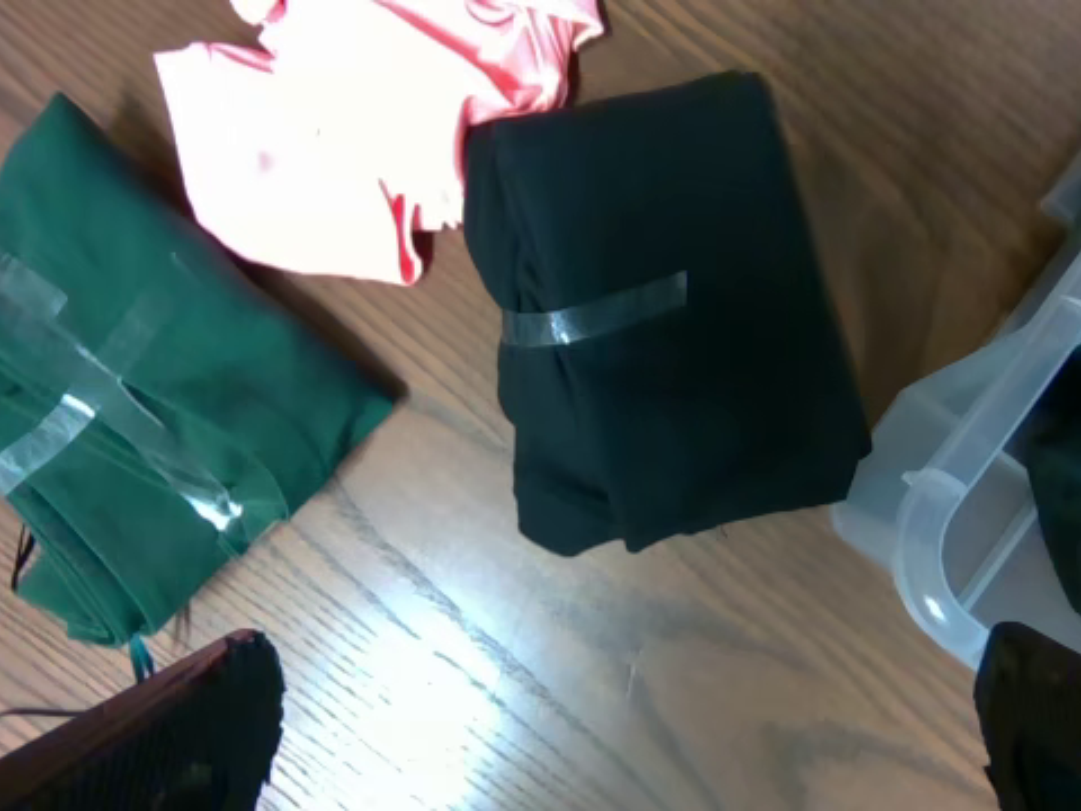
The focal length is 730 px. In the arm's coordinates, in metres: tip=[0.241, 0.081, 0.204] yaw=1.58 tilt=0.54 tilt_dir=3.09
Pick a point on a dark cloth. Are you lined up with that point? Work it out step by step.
Dark cloth: pixel (685, 417)
Going straight down, the gripper lands at: (593, 534)
Error right in the picture: about 0.033 m
Error up in the picture: about 0.044 m
Picture right, in the arm's axes = (cos(yaw), sin(yaw)) = (cos(1.58), sin(1.58)) = (-0.009, 1.000)
Picture up, in the arm's axes = (-sin(yaw), cos(yaw)) = (-1.000, -0.009)
Move = error right * picture right + error up * picture up = 0.033 * (-0.009, 1.000) + 0.044 * (-1.000, -0.009) = (-0.044, 0.033) m
Goal = tip + move = (0.241, 0.081) + (-0.044, 0.033) = (0.197, 0.114) m
Length of the move = sqrt((-0.044)^2 + 0.033^2) = 0.055 m
Lined up (within 0.02 m)? 0.055 >= 0.02, so no
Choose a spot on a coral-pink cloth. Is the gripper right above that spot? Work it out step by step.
Coral-pink cloth: pixel (320, 125)
Going straight down, the gripper lands at: (593, 534)
Error right in the picture: about -0.111 m
Error up in the picture: about 0.161 m
Picture right, in the arm's axes = (cos(yaw), sin(yaw)) = (cos(1.58), sin(1.58)) = (-0.009, 1.000)
Picture up, in the arm's axes = (-sin(yaw), cos(yaw)) = (-1.000, -0.009)
Move = error right * picture right + error up * picture up = -0.111 * (-0.009, 1.000) + 0.161 * (-1.000, -0.009) = (-0.160, -0.112) m
Goal = tip + move = (0.241, 0.081) + (-0.160, -0.112) = (0.081, -0.031) m
Length of the move = sqrt((-0.160)^2 + (-0.112)^2) = 0.195 m
Lined up (within 0.02 m)? 0.195 >= 0.02, so no
